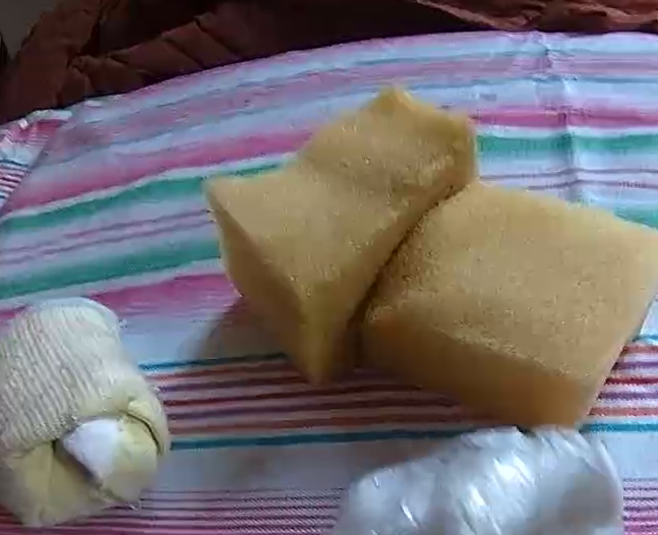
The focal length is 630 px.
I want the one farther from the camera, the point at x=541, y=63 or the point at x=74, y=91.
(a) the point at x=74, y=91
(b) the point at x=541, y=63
a
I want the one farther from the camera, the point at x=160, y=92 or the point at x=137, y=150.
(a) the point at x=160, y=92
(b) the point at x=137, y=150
a
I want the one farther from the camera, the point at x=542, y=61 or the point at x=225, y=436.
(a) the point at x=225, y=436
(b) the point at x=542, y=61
b
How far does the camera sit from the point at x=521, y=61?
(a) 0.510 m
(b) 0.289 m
b
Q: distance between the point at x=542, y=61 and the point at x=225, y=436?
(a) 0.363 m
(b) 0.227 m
b
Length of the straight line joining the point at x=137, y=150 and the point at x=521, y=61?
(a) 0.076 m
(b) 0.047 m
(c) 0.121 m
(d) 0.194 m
d
